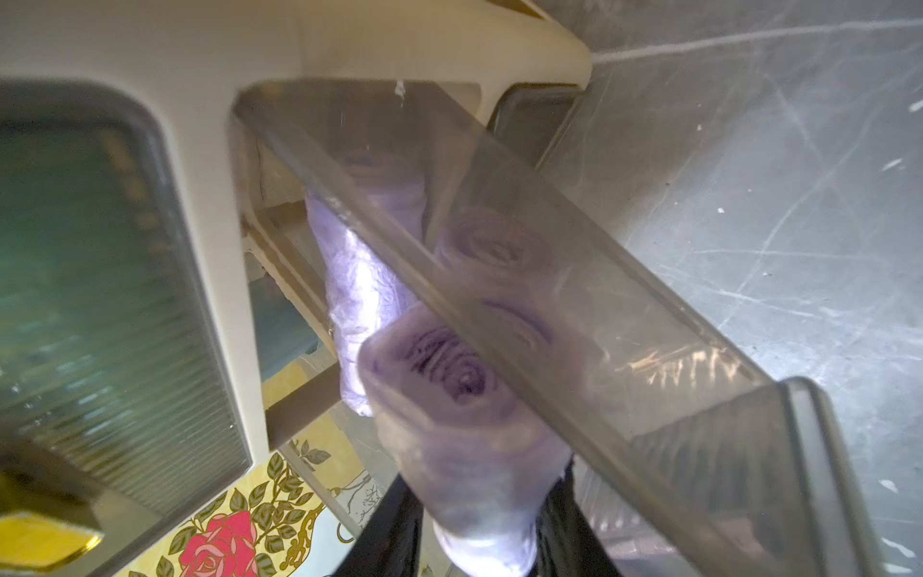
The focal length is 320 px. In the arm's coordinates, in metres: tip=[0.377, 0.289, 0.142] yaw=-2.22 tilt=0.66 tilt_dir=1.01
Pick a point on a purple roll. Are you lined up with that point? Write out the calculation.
Purple roll: at (367, 293)
Where the gripper would land if lowered vertically: (615, 286)
Error right in the picture: about -0.053 m
Error up in the picture: about 0.035 m, ignoring height (the point only appears below the landing spot because of the viewpoint)
Picture right, in the arm's axes = (cos(yaw), sin(yaw)) = (cos(-2.22), sin(-2.22)) = (-0.605, -0.797)
Picture up, in the arm's axes = (-sin(yaw), cos(yaw)) = (0.797, -0.605)
Move = error right * picture right + error up * picture up = -0.053 * (-0.605, -0.797) + 0.035 * (0.797, -0.605) = (0.060, 0.021) m
Target = tip + move = (0.377, 0.289) + (0.060, 0.021) = (0.437, 0.310) m
Length of the move = sqrt(0.060^2 + 0.021^2) = 0.064 m
Lined up (within 0.02 m)? 0.064 >= 0.02, so no
